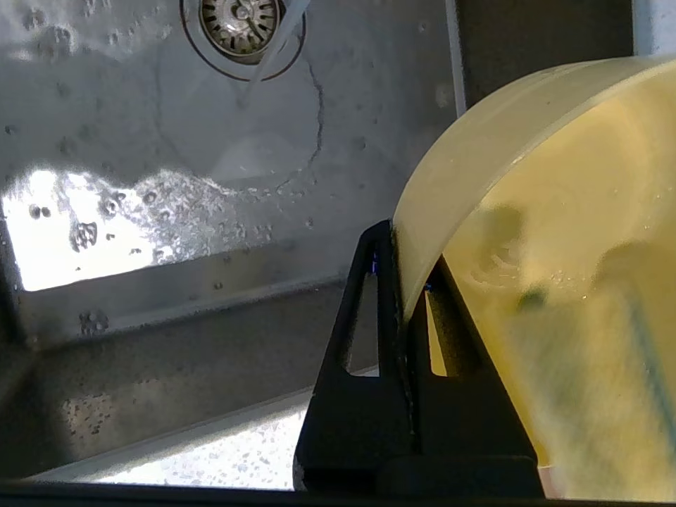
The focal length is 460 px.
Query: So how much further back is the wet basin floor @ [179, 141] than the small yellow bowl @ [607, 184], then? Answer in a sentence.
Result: Along the depth axis, the wet basin floor @ [179, 141] lies beyond the small yellow bowl @ [607, 184] by 11.0 inches.
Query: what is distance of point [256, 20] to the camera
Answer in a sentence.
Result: The camera depth at point [256, 20] is 17.3 inches.
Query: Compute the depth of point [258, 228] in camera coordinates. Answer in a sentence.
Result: The distance between the lens and point [258, 228] is 18.2 inches.
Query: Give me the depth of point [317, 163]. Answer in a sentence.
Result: From where the picture was taken, point [317, 163] is about 18.7 inches away.
